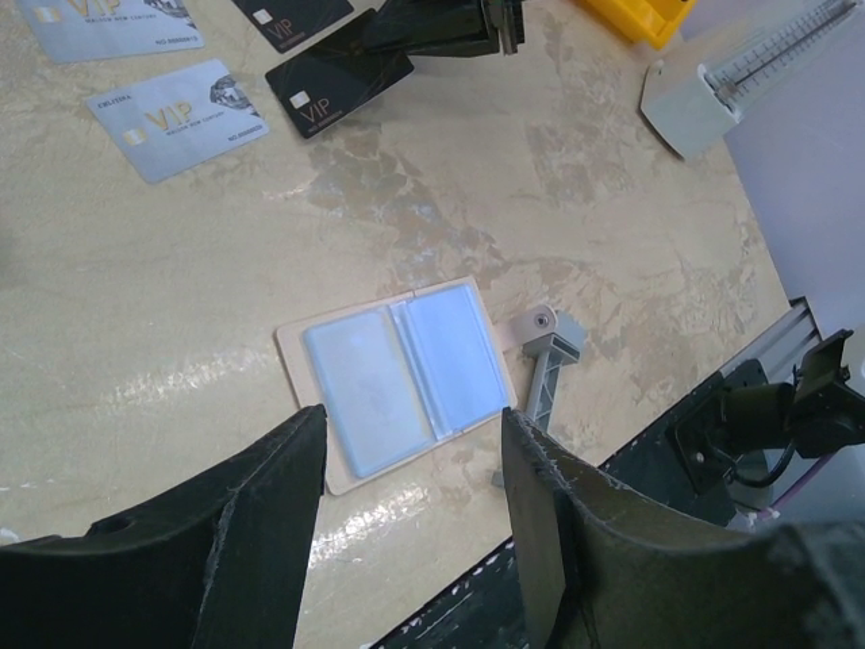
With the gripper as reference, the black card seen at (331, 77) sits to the left.
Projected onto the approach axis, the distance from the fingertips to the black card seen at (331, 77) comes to 27.7 centimeters.
